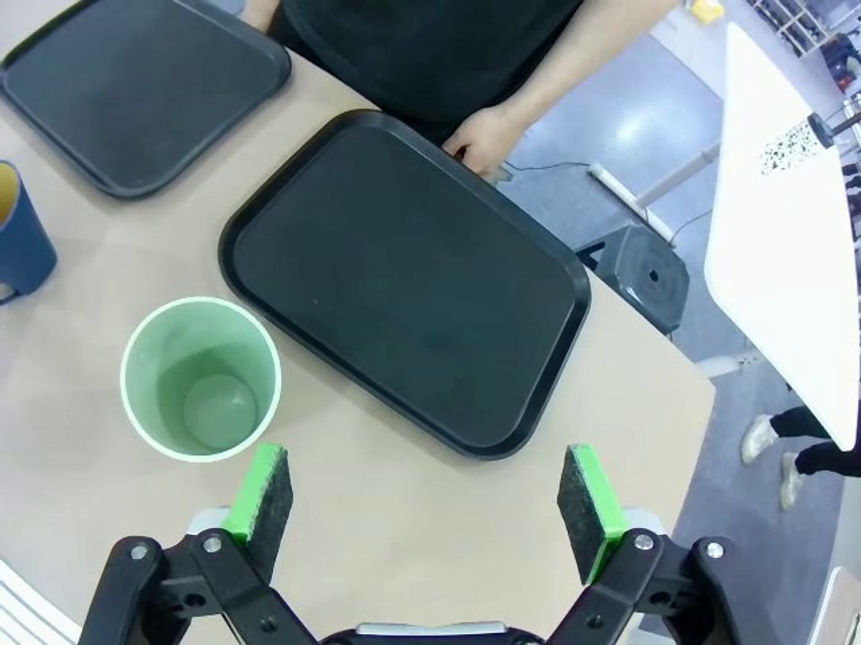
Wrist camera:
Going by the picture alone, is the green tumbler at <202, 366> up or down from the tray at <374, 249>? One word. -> down
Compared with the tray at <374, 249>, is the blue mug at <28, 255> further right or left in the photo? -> left
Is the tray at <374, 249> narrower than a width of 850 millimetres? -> yes
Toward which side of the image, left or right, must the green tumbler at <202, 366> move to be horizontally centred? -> right
